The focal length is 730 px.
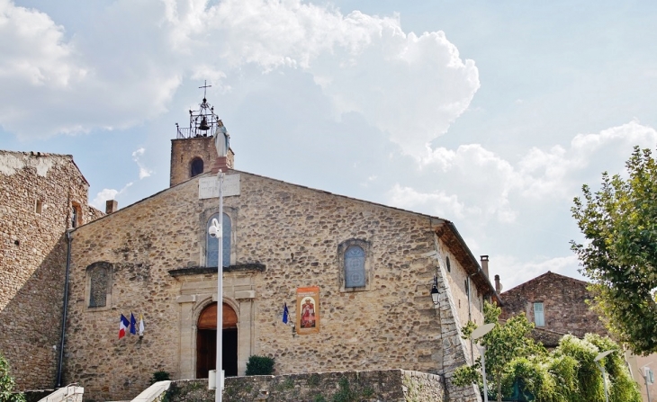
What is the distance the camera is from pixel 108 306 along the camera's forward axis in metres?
24.5

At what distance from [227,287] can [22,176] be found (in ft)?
24.1

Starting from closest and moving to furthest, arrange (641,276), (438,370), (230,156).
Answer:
1. (641,276)
2. (438,370)
3. (230,156)

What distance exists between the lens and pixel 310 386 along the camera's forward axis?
18156mm

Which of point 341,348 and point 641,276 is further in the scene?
point 341,348

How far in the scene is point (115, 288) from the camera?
969 inches

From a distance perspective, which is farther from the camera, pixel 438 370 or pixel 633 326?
pixel 438 370

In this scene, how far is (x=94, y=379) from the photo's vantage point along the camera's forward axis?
77.9ft

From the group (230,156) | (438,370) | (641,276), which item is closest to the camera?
(641,276)

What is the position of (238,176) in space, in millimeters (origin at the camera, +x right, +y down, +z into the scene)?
(-3095, -831, 24906)

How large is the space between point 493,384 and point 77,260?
14.5 metres

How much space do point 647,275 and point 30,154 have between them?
18.6m

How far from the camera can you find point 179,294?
2397 cm

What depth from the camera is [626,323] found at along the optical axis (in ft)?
54.7

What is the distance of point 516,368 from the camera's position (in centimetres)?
2245

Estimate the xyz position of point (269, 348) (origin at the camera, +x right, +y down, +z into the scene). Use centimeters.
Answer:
(-184, 462, 2277)

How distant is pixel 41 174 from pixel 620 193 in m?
17.7

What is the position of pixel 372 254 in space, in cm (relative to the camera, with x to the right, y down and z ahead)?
(136, 168, 2262)

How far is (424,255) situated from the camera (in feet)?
72.4

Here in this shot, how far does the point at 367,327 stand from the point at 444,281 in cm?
271

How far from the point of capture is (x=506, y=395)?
74.0ft

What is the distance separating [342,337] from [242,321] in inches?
131
